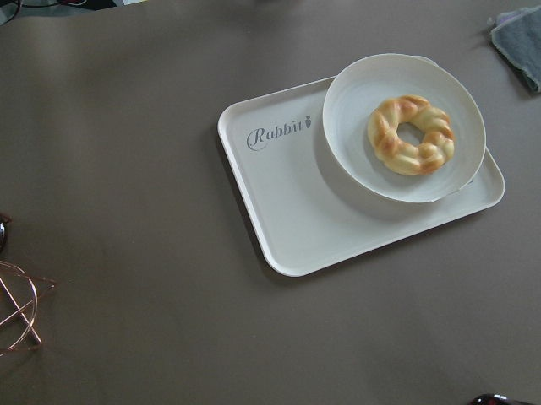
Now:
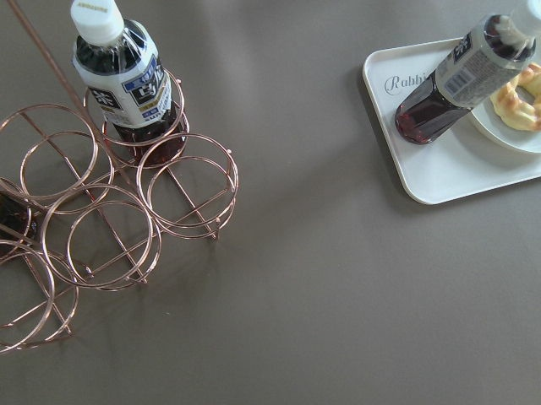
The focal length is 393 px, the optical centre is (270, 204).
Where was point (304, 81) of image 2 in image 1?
[154, 147]
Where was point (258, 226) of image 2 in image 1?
[93, 325]
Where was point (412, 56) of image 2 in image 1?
[280, 102]
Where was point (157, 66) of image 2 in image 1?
out of view
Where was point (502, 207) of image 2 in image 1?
[389, 268]
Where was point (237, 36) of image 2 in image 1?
[77, 105]
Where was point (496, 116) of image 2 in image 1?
[378, 161]
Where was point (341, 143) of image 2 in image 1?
[195, 213]
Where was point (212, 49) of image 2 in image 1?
[49, 123]
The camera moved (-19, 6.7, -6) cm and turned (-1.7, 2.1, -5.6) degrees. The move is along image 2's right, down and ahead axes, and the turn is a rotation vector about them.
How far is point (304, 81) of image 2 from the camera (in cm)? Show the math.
Match in image 1: (154, 147)
Lens distortion: small
Corrected for the turn = (154, 147) rotated by (1.7, -2.1, 5.6) degrees = (144, 122)
Parallax in x = 144 - 304 = -160 px
Pixels from centre = 144 - 270 = -126 px
Depth = (focal length · move right - pixels from centre · move ahead) / parallax = (393 · (-19) - (-126) · (-6)) / (-160) = (-7467 - 756) / (-160) = -8223 / (-160) = 51.4 cm
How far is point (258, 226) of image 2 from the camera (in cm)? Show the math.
Match in image 1: (93, 325)
Lens distortion: small
Corrected for the turn = (93, 325) rotated by (1.7, -2.1, 5.6) degrees = (66, 296)
Parallax in x = 66 - 258 = -192 px
Pixels from centre = 66 - 270 = -204 px
Depth = (focal length · move right - pixels from centre · move ahead) / parallax = (393 · (-19) - (-204) · (-6)) / (-192) = (-7467 - 1224) / (-192) = -8691 / (-192) = 45.3 cm
